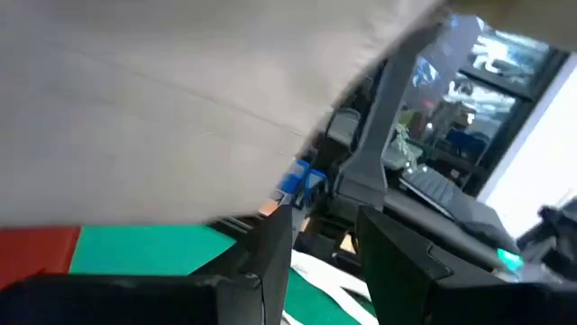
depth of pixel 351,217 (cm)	37.5
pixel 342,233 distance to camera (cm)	39.9
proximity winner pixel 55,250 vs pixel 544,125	pixel 55,250
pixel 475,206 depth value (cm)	86.8
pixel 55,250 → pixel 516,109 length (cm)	336.4
